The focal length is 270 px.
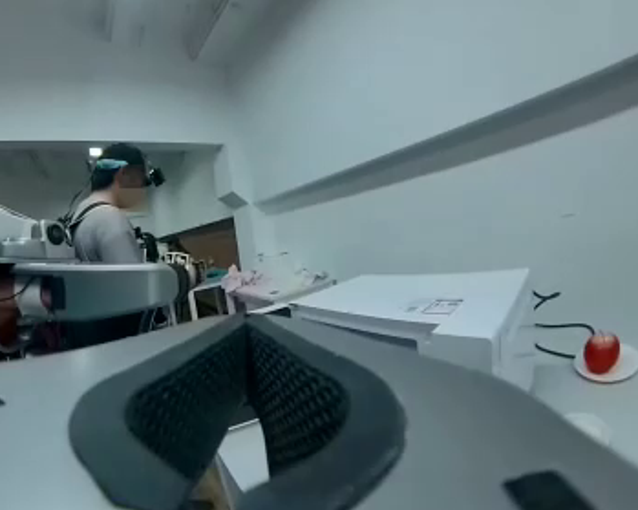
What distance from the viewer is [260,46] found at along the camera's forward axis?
2.013 meters

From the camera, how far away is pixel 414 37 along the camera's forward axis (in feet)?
3.845

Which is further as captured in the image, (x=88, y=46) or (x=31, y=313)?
(x=88, y=46)

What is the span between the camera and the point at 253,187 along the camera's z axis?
2.643 meters

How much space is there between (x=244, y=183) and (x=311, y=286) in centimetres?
130.8

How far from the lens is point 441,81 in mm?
1180

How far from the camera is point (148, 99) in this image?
6.631 feet

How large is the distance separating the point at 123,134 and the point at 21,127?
958mm

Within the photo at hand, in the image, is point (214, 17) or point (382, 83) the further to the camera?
point (214, 17)

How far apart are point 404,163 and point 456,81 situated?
553 millimetres

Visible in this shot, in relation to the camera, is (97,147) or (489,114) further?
(97,147)

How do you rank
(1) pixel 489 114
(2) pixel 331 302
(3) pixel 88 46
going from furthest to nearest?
(3) pixel 88 46, (1) pixel 489 114, (2) pixel 331 302

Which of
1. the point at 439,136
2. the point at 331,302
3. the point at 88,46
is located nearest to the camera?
the point at 331,302

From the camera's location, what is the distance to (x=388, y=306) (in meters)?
0.529

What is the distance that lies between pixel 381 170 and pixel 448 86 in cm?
66.5

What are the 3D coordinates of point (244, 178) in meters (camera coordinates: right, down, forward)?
(-0.757, -0.774, 2.677)

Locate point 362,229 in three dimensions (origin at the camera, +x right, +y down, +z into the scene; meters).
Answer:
(0.306, -0.171, 1.960)

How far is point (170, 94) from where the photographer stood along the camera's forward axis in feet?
7.056

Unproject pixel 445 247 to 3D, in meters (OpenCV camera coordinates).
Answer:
(0.702, -0.021, 1.557)

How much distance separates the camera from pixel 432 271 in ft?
5.444

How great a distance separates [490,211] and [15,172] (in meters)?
6.016

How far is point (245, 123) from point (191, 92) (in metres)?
0.693

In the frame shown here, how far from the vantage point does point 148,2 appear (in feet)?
4.729
